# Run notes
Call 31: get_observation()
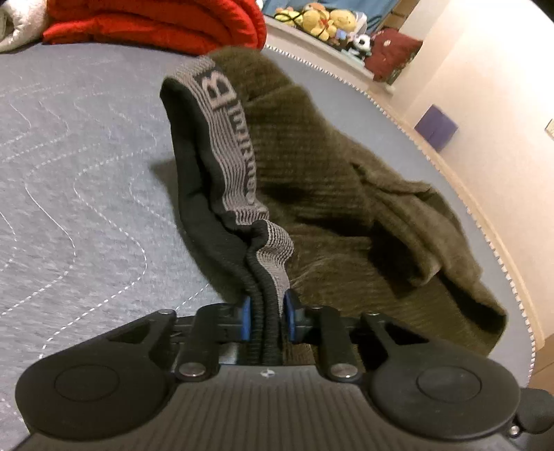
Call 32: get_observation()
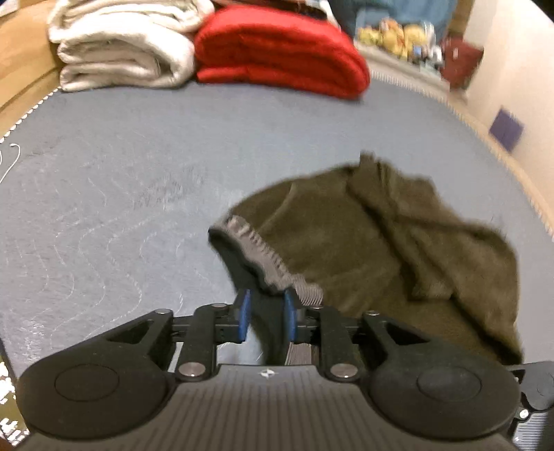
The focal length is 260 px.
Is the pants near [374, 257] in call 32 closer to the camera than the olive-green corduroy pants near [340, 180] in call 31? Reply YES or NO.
NO

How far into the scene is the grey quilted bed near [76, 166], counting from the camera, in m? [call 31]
0.186 meters

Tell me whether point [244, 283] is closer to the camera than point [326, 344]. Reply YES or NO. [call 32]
NO

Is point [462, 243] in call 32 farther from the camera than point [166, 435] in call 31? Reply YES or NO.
YES

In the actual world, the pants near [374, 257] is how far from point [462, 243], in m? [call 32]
0.191 meters

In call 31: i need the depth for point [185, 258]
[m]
0.186 meters

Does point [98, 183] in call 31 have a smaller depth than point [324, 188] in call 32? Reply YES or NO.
YES

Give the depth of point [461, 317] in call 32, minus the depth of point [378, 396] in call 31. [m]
0.259 meters

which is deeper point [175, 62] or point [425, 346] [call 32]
point [175, 62]

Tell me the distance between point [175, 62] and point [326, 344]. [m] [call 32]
0.832 meters

